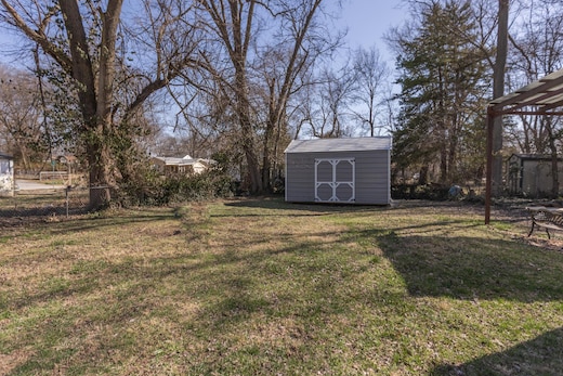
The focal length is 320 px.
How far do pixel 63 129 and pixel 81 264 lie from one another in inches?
218

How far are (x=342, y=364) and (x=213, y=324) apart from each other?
1.24 metres

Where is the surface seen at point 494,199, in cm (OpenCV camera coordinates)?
(863, 49, 1304)

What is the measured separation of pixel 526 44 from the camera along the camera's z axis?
1530 centimetres

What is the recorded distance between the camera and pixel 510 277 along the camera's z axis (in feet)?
13.5

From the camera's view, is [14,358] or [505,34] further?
[505,34]

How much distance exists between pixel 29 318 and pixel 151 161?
29.4 feet

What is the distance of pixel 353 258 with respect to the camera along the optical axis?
4.99 m

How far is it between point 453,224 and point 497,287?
439 centimetres

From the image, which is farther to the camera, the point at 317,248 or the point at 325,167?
the point at 325,167

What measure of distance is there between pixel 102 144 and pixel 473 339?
9.42 m

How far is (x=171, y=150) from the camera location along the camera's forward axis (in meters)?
45.4

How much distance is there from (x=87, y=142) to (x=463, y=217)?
35.5ft

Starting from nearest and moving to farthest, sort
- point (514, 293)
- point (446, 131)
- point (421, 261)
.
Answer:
1. point (514, 293)
2. point (421, 261)
3. point (446, 131)

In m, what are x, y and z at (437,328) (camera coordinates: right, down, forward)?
(1.40, 1.26, 2.87)

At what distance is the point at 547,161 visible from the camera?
15.0 metres

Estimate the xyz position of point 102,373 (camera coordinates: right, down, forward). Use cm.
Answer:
(-127, 132, 224)

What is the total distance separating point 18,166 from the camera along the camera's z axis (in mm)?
37405

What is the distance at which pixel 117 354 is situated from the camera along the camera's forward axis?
8.11 feet

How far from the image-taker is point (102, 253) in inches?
212

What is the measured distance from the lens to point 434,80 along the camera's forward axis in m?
19.1

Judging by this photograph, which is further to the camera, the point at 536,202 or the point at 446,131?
the point at 446,131

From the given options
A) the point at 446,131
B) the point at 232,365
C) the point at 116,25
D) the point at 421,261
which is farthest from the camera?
the point at 446,131
